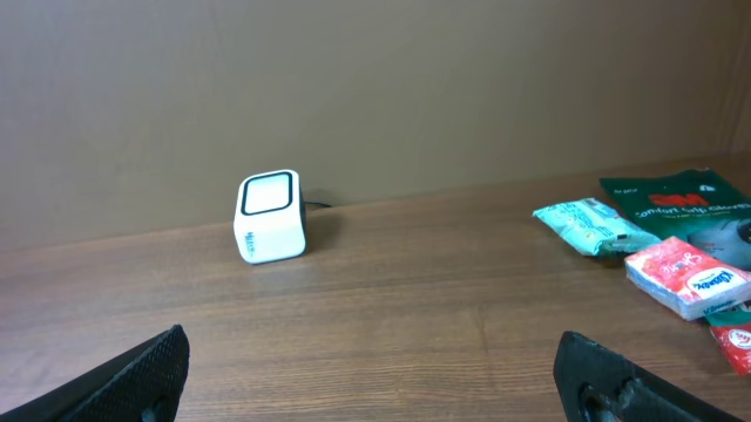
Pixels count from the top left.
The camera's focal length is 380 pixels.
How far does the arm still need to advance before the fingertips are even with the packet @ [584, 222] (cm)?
Around 30.5 centimetres to go.
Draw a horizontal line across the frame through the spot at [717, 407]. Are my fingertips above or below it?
The fingertips appear above the spot at [717, 407] in the frame.
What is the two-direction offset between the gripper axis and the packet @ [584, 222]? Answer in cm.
Shift 23.3 centimetres right and 11.5 centimetres down.
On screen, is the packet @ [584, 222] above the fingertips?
Yes.
